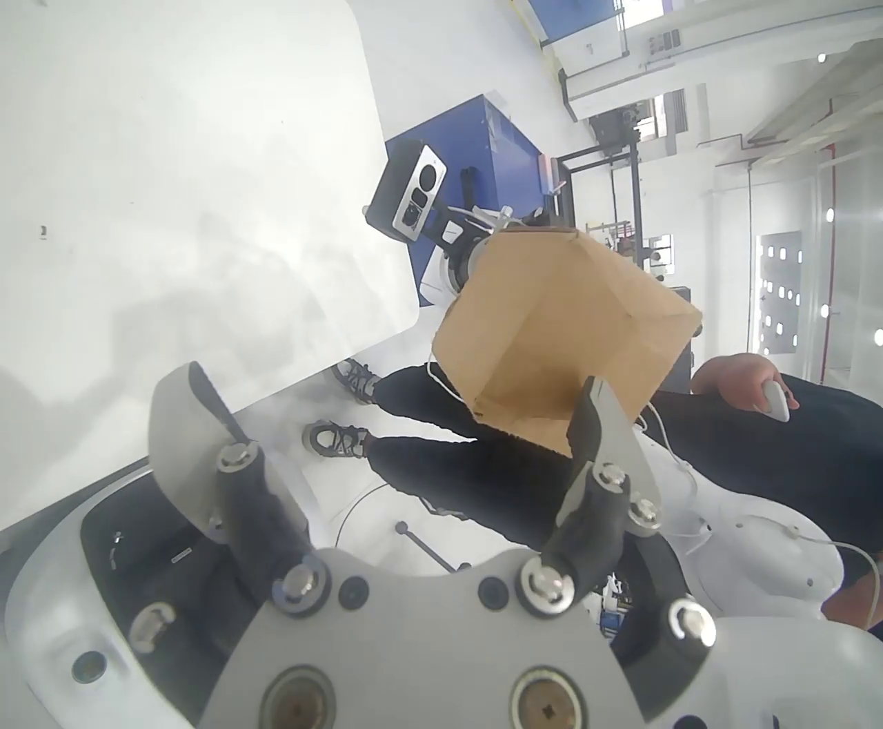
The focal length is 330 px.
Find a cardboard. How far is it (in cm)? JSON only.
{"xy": [550, 310], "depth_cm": 12.5}
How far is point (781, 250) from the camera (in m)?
5.03
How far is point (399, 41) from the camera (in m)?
1.82
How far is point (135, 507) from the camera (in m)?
0.62
